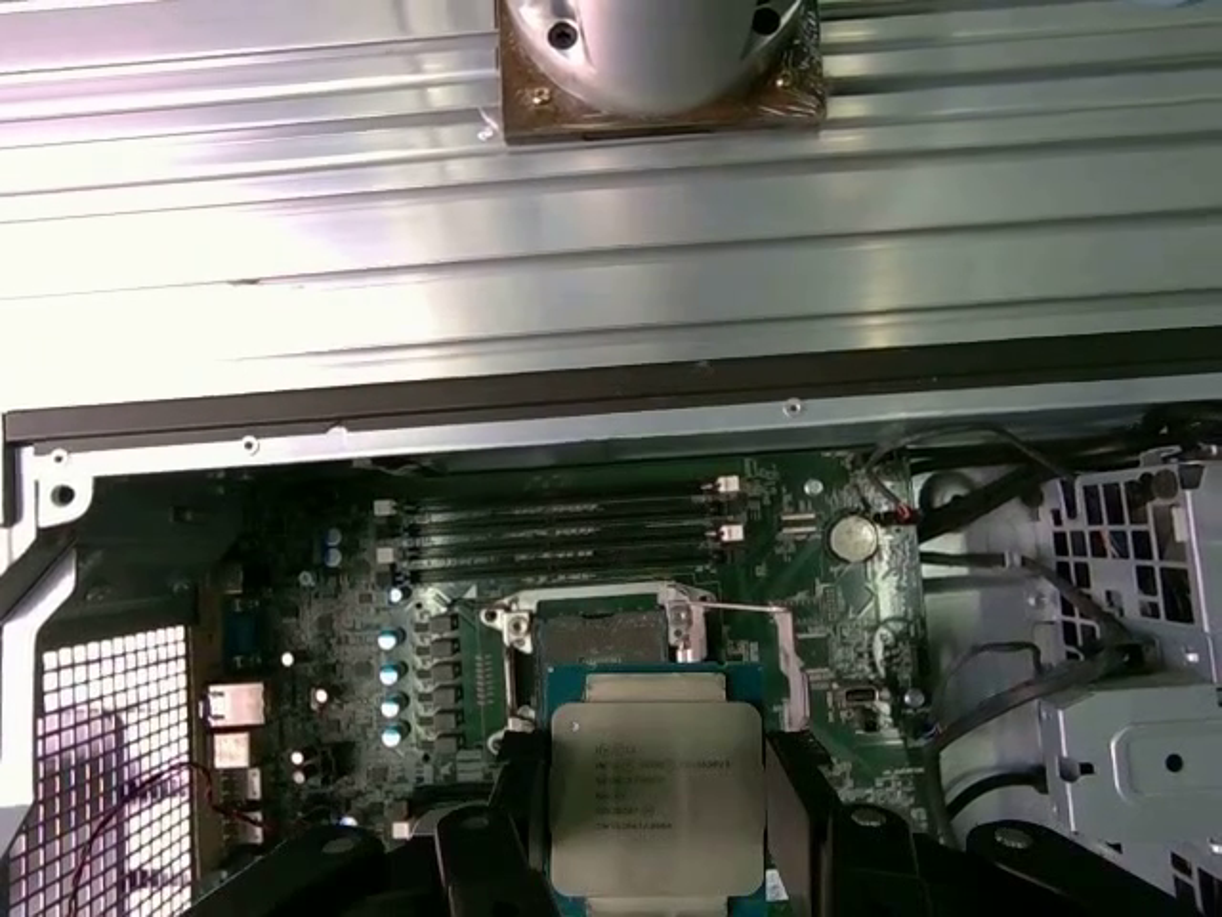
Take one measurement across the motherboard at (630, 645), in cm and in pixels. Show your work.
Real span ~ 30.3 cm
Edge pixels: (226, 654), (925, 639)
Span in the image = sqrt((925 - 226)**2 + (654 - 639)**2) = 699 px
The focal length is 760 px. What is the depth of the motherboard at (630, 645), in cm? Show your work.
Distance = focal length * real span / span in the image = 760 * 30.3 / 699 = 32.9 cm
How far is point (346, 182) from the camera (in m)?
0.376
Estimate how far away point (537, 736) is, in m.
0.152
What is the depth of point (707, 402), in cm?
18.9
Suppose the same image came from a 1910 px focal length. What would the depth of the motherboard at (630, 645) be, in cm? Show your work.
Distance = focal length * real span / span in the image = 1910 * 30.3 / 699 = 82.8 cm
